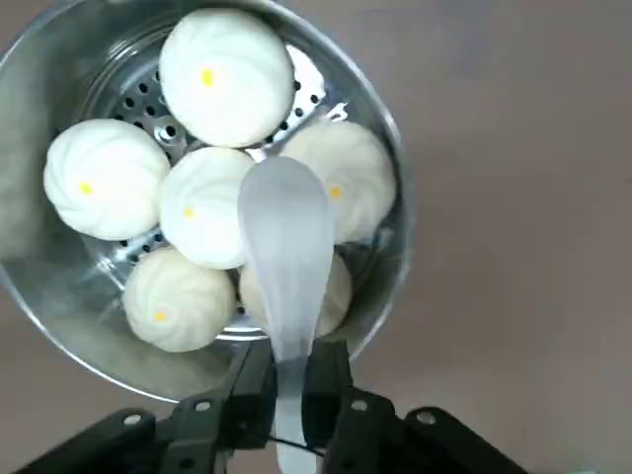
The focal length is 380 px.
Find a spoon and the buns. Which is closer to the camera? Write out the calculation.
Spoon: at (286, 247), depth ~ 14.4 cm
Buns: at (225, 74), depth ~ 20.4 cm
Depths: 14.4 < 20.4
Closer to the camera: spoon
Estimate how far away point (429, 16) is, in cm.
35.1
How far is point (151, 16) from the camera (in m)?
0.225
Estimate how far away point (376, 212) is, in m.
0.236
